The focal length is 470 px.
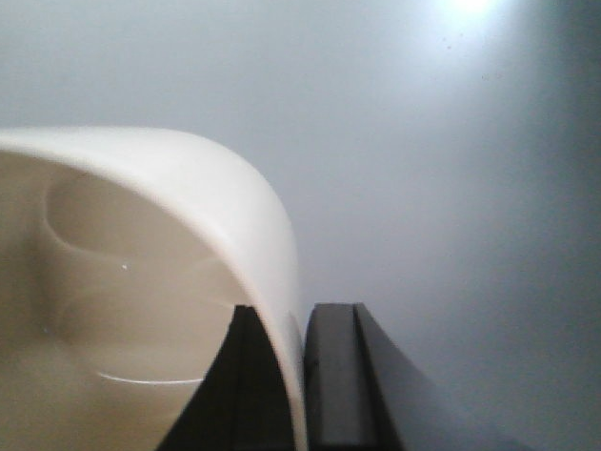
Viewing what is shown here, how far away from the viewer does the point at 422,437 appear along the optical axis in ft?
0.218

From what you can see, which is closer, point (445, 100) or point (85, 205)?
point (85, 205)

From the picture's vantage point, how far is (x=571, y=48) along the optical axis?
1.313 meters

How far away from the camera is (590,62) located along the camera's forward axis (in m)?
1.290

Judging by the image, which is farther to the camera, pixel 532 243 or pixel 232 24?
pixel 232 24

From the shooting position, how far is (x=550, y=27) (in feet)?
4.423

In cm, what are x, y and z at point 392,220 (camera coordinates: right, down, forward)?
(22.4, -1.2, 114.2)

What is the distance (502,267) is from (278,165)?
0.587 meters

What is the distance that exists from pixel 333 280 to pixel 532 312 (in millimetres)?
413

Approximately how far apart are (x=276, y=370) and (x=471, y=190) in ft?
3.805

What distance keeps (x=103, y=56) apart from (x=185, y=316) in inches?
56.95

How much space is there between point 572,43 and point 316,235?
921mm

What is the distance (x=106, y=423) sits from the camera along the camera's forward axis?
0.158 metres

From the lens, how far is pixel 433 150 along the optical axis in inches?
47.52

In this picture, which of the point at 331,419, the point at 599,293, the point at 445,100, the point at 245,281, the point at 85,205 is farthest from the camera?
the point at 445,100

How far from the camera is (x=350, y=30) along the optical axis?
4.548 ft

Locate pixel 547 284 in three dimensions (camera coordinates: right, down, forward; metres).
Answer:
(0.523, 0.125, 1.015)

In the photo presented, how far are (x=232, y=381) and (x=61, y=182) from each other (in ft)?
0.334

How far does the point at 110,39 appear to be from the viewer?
142.3cm

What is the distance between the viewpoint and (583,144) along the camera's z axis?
1.189 m

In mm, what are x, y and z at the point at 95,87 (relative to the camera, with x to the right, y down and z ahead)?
(-589, -398, 1351)

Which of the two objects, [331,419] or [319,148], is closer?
[331,419]

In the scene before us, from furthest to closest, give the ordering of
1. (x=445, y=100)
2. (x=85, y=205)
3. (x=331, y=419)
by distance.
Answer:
(x=445, y=100), (x=85, y=205), (x=331, y=419)
